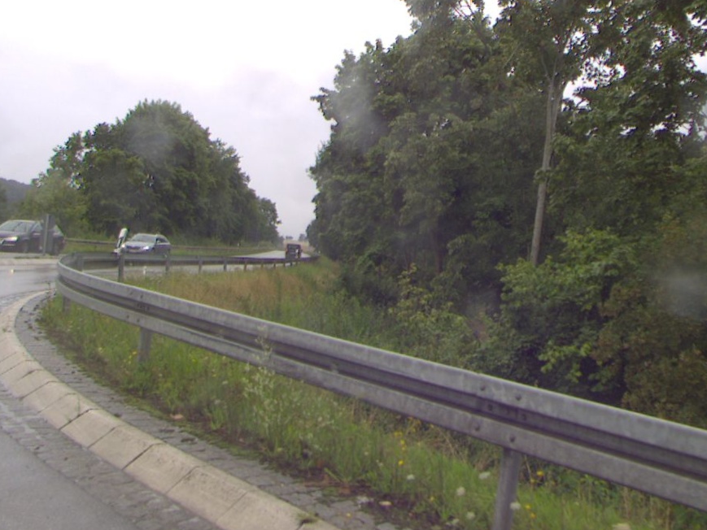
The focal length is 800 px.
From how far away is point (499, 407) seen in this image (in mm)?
10752

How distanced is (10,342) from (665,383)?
690 cm

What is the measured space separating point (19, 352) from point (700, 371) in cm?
678

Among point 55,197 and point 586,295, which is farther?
point 55,197

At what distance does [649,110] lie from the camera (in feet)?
39.7

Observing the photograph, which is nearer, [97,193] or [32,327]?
[32,327]

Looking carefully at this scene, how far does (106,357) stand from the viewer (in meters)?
7.02

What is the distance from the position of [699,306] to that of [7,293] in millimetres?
11999

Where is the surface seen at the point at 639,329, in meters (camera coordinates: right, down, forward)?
(3.37, 0.73, 9.31)

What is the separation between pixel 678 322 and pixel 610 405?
2.22 metres

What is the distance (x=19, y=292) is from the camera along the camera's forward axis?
15387 millimetres

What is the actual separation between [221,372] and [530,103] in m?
18.8

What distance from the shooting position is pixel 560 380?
10810 millimetres

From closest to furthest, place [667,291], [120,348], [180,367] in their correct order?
[180,367], [120,348], [667,291]

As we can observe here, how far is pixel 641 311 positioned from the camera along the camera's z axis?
871 cm

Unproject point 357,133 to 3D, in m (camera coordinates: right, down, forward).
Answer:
(0.22, -5.34, 33.83)

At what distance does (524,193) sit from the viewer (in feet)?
82.3

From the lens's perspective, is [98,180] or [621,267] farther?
[98,180]

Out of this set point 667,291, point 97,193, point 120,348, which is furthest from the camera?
point 97,193

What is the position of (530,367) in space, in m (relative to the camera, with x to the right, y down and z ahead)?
(2.39, 1.33, 10.74)

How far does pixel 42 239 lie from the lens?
30270mm

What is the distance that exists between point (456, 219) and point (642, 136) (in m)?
23.2

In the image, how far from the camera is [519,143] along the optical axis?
24.4m
